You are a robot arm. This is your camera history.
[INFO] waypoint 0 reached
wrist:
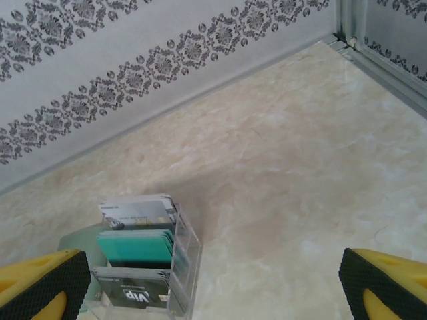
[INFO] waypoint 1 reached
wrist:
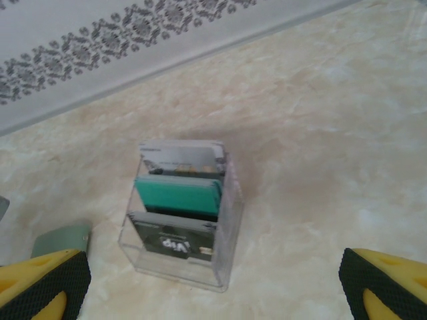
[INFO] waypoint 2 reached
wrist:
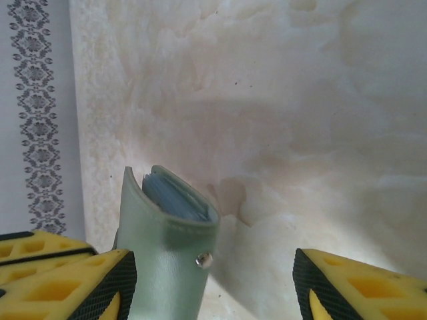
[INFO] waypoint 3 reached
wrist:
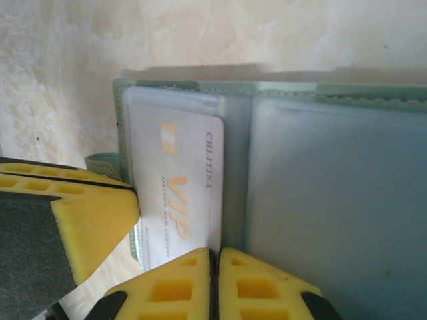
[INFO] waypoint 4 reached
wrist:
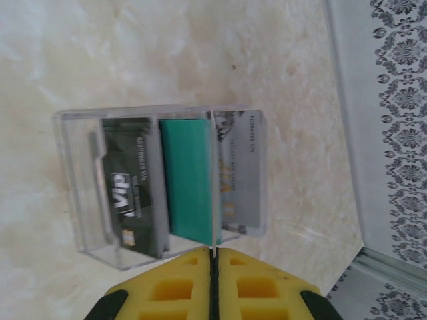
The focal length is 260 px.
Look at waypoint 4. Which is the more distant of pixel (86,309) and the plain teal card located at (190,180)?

pixel (86,309)

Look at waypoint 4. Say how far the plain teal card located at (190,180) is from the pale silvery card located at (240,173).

3.7 centimeters

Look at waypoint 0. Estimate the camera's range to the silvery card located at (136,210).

28.3 centimeters

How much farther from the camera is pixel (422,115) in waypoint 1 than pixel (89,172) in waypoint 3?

13.9 centimeters

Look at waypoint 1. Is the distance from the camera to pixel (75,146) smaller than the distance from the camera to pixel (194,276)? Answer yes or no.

no

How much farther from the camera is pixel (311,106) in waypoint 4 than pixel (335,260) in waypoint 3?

26.6 centimeters

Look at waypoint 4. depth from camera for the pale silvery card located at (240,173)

19.0 centimeters

